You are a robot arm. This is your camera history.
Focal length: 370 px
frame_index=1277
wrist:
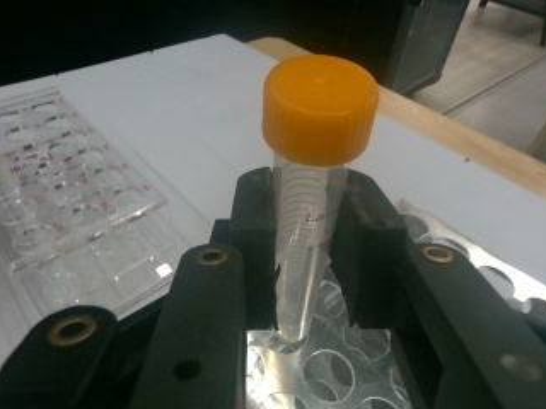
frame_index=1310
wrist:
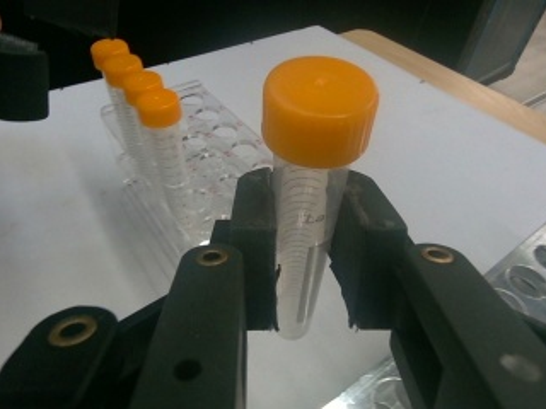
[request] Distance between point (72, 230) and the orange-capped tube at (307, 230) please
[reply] 24.9cm.
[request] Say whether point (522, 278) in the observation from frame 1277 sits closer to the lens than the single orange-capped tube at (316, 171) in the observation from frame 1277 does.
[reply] No.
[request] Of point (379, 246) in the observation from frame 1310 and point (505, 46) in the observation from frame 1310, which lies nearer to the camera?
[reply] Point (379, 246) in the observation from frame 1310.
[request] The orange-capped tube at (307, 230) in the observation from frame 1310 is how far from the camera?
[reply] 8.4cm.
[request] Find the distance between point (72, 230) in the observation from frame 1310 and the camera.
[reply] 27.7cm.
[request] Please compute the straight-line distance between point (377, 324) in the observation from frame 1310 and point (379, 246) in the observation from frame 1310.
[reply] 2.0cm.
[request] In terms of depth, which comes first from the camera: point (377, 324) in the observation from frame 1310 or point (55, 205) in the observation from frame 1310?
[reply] Point (377, 324) in the observation from frame 1310.
